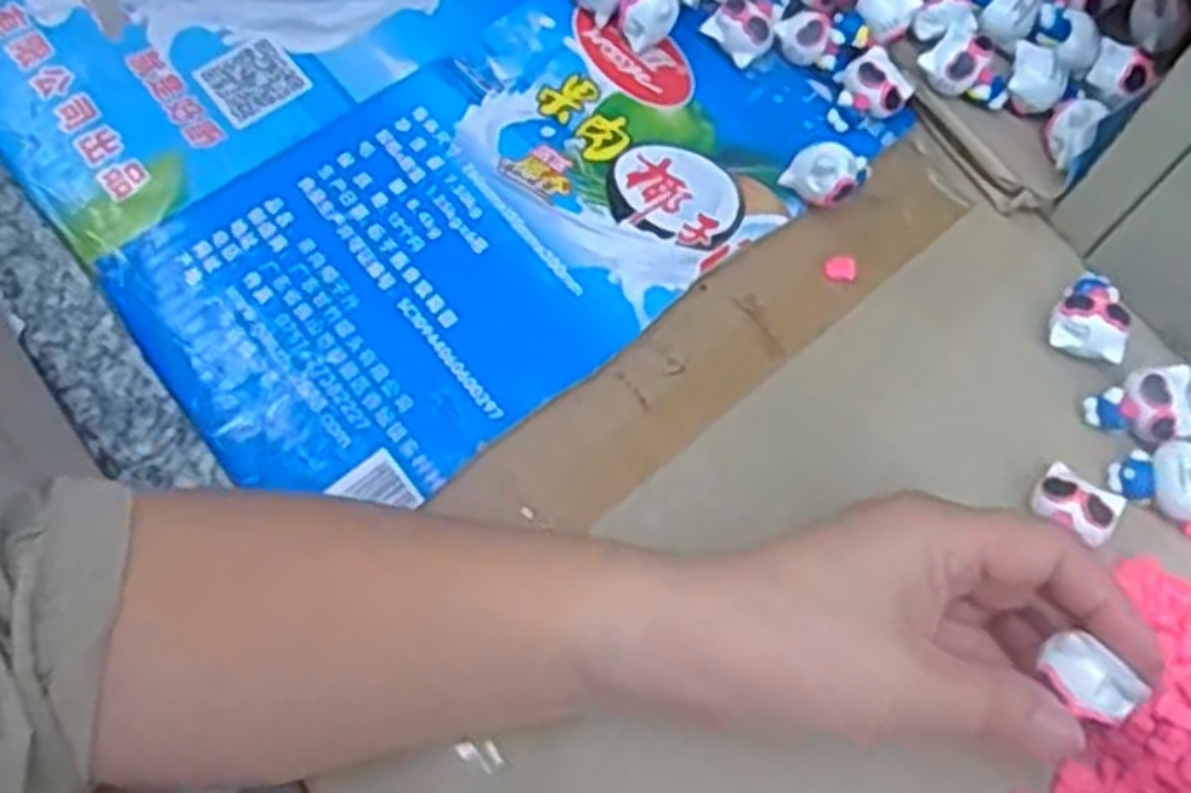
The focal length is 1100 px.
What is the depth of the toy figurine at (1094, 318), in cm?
39.7
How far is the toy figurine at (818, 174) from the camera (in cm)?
41.6
